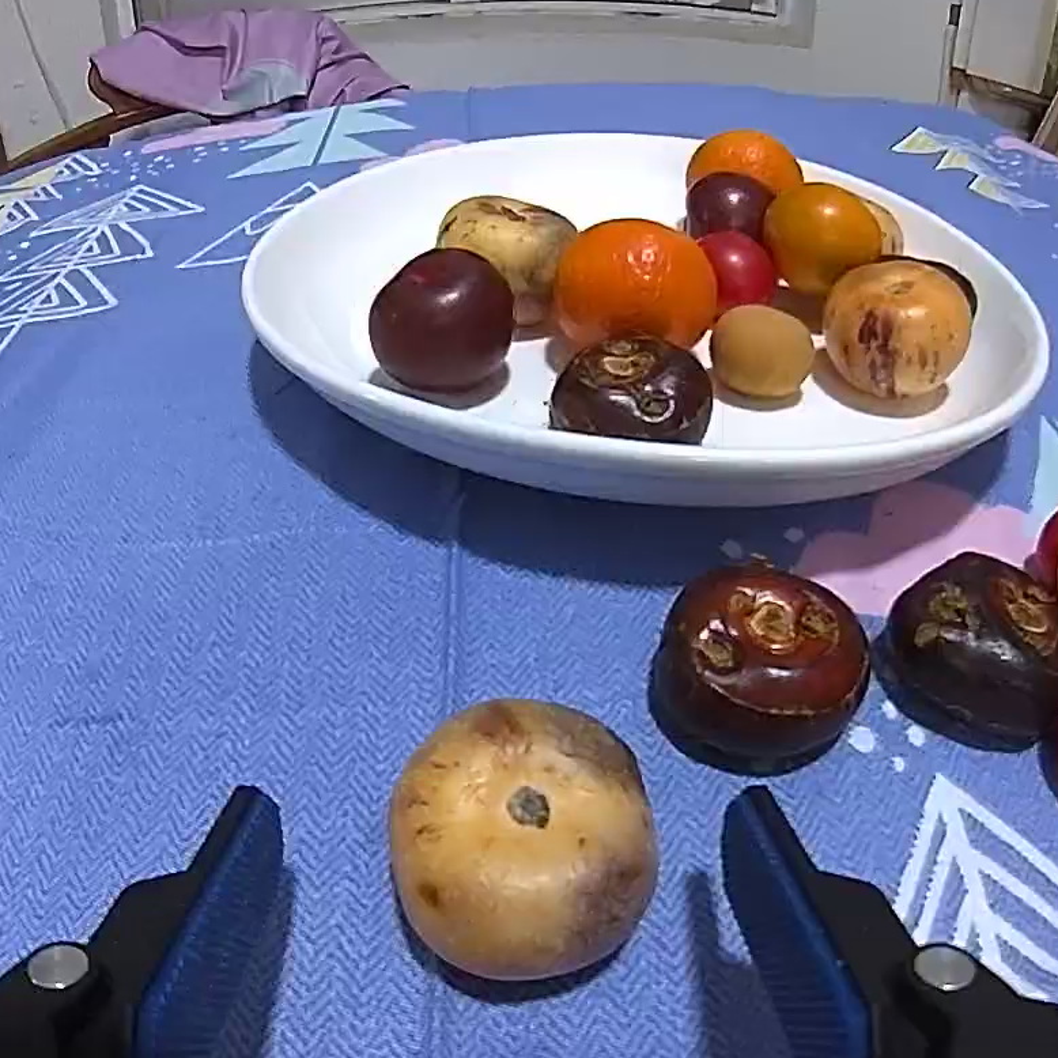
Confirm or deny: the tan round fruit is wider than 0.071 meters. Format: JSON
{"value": false}
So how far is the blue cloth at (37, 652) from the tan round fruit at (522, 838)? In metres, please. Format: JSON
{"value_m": 0.128}
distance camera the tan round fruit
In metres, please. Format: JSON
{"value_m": 0.115}
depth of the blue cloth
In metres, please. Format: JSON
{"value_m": 0.175}
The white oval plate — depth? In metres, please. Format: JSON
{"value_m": 0.276}
